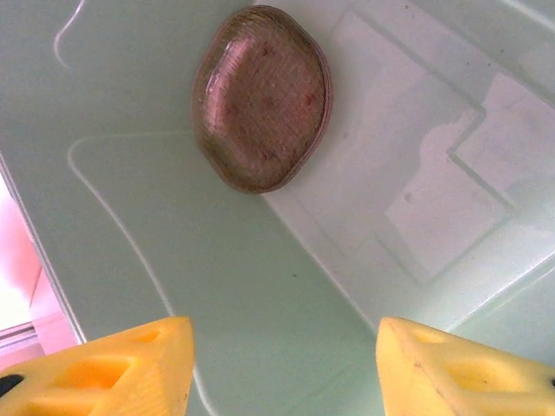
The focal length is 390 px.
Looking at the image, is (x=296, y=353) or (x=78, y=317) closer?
(x=78, y=317)

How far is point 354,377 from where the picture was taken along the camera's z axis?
0.27 m

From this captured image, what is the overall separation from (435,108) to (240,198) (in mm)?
179

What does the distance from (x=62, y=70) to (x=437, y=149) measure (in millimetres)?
283

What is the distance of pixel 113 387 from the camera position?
63 mm

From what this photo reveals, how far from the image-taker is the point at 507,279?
0.25 m

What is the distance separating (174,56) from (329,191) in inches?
7.12

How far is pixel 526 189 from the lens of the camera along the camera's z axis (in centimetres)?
23.3

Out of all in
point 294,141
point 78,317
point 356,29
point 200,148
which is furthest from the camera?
point 200,148

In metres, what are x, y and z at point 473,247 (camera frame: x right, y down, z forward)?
(0.130, 0.026, 0.257)

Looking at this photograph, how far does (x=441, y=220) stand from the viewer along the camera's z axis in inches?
10.55

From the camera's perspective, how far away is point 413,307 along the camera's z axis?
0.29 meters

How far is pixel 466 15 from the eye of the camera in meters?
0.24

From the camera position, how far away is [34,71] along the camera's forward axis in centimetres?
28.3

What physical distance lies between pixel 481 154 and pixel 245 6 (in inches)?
9.38

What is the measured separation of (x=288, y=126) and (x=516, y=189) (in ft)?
0.57

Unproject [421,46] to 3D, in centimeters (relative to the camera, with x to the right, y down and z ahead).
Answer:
(9.9, -11.1, 26.1)

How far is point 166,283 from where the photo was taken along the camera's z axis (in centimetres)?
25.6

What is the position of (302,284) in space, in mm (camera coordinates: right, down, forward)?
(20, 62, 315)

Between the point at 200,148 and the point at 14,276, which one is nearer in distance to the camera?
the point at 200,148

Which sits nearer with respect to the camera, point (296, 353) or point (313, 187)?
point (296, 353)

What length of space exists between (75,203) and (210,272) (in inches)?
4.09

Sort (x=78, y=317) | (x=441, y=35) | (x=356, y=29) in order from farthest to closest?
(x=356, y=29) → (x=441, y=35) → (x=78, y=317)
